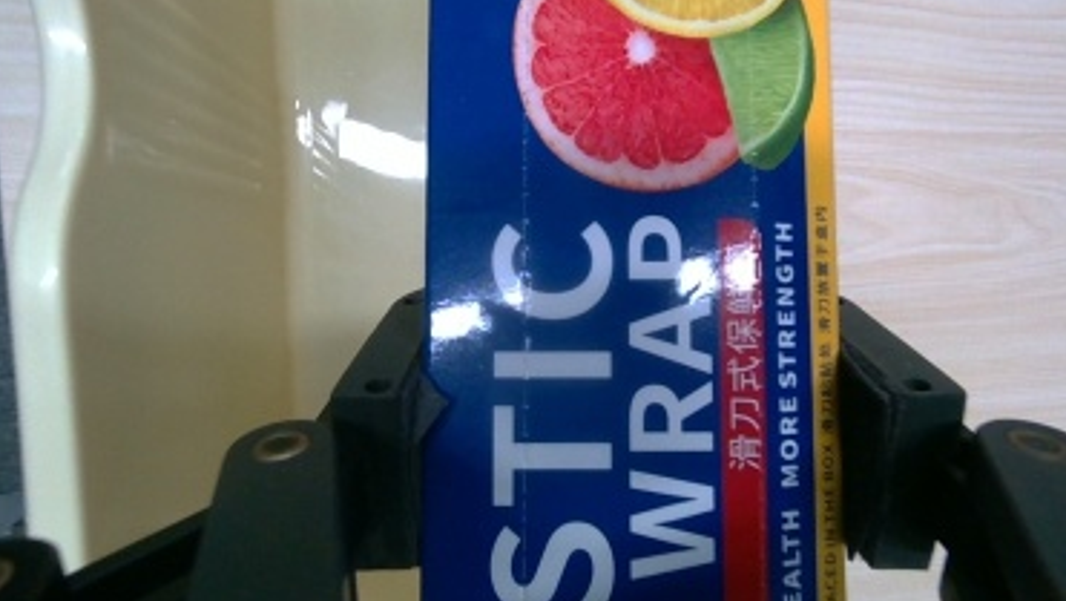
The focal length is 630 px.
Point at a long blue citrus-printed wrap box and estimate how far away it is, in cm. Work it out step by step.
Location: (633, 475)
Edge pixels: (429, 290), (834, 290)
Apparent size = 834 − 429 = 405 px
Actual size ≈ 5.2 cm
Distance = focal length × actual size / apparent size = 630 × 5.2 / 405 = 8.1 cm
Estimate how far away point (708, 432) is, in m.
0.078
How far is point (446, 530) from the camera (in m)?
0.076
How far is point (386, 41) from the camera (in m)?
0.274
